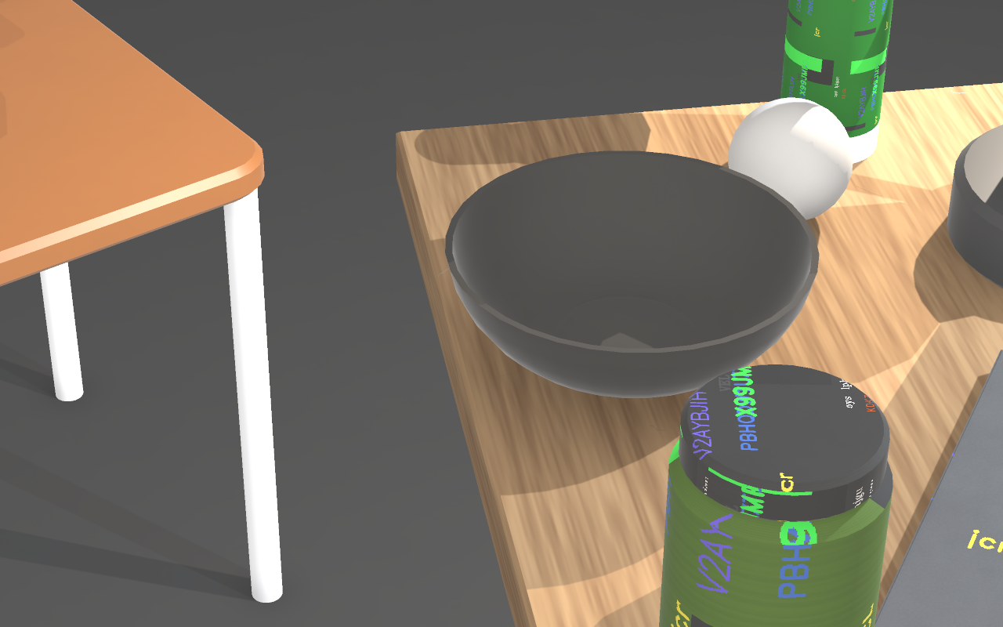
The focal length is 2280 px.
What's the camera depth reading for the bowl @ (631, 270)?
about 39.6 in

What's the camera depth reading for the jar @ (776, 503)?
about 26.7 in

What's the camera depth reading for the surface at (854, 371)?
about 37.7 in

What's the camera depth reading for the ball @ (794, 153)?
about 40.0 in

